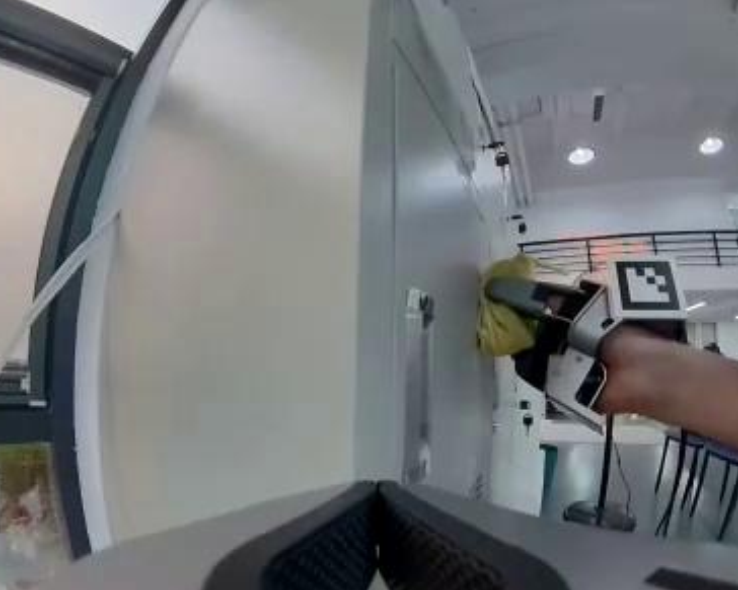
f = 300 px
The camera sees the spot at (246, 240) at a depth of 16 cm.
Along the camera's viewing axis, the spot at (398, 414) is 14 cm out.
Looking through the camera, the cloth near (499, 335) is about 31 cm away.
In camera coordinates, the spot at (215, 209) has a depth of 19 cm.
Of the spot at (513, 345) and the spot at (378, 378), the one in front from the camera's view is the spot at (378, 378).
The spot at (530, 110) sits 399 cm from the camera.
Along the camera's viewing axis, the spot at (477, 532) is 6 cm out.
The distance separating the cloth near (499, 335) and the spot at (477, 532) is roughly 27 cm.
